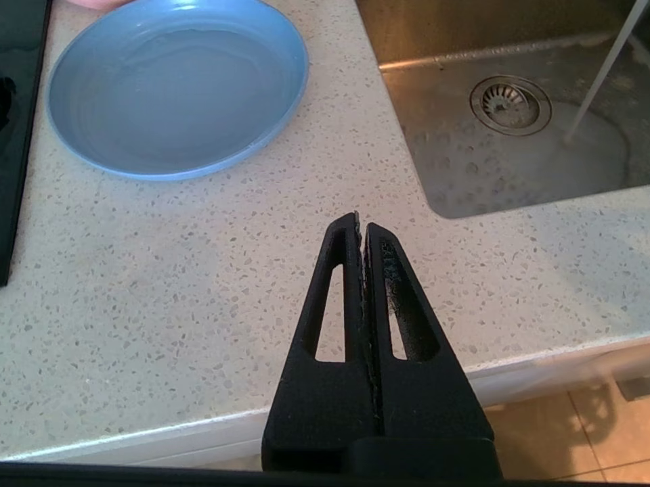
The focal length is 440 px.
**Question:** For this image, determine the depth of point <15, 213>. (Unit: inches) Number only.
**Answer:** 12.1

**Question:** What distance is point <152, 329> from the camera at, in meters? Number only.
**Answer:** 0.267

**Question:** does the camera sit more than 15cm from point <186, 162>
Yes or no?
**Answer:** yes

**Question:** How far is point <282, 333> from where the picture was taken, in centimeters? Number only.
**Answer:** 26.5

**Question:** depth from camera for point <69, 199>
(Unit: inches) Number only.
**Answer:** 12.3

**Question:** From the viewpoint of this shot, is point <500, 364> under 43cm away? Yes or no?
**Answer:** yes

